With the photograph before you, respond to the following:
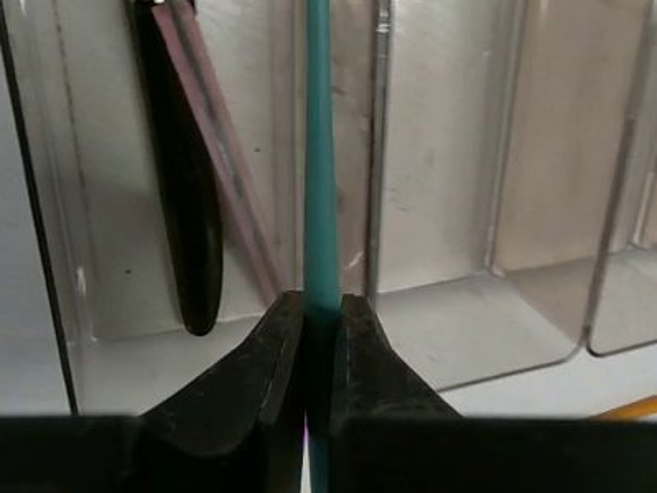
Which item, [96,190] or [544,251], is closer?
[96,190]

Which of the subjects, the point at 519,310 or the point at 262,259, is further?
the point at 519,310

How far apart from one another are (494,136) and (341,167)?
0.062 m

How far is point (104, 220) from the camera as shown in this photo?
20.1 centimetres

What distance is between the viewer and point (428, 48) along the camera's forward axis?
0.705 feet

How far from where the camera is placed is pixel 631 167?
26.9 centimetres

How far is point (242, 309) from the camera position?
0.761 ft

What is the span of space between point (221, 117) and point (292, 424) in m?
0.096

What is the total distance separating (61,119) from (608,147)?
8.07 inches

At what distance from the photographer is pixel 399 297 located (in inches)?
10.00

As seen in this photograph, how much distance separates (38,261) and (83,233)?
0.016m

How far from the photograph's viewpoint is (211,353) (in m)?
0.235

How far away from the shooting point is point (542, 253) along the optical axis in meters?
0.270

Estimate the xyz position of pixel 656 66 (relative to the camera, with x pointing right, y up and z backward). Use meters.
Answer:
(0.131, 0.072, -0.252)

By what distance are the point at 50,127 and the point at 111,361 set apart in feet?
0.270

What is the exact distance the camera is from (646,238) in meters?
0.288

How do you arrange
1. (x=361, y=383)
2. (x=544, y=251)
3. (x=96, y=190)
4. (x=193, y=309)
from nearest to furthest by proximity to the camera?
(x=361, y=383) → (x=96, y=190) → (x=193, y=309) → (x=544, y=251)

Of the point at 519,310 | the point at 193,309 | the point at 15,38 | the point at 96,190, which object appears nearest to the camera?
the point at 15,38

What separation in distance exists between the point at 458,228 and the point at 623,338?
71 mm

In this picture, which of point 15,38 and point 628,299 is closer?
point 15,38

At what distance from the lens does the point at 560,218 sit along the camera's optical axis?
10.49 inches

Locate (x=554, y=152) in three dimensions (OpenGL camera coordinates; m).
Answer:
(0.089, 0.037, -0.251)

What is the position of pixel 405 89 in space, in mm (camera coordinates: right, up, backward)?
(26, 53, -218)
